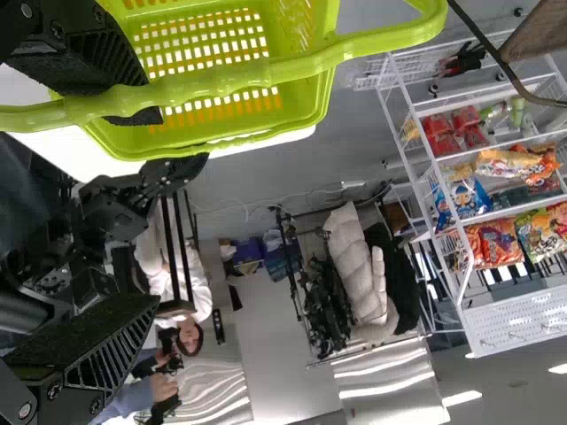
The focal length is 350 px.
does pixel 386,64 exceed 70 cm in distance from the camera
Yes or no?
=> yes
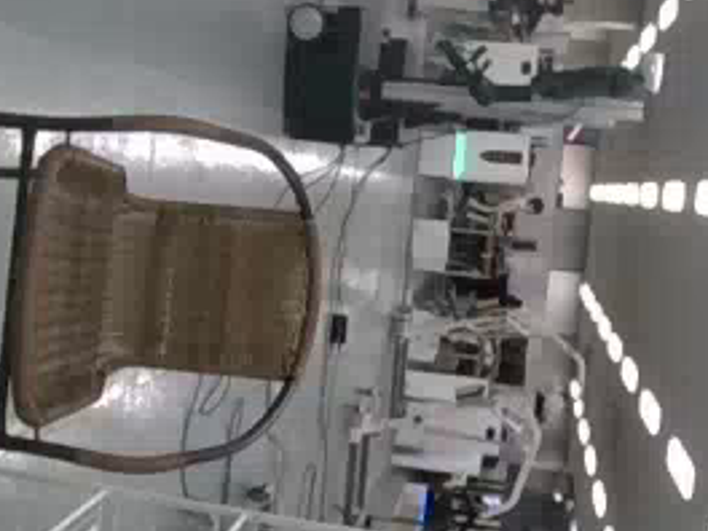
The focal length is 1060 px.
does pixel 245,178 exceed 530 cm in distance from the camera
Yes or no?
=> no
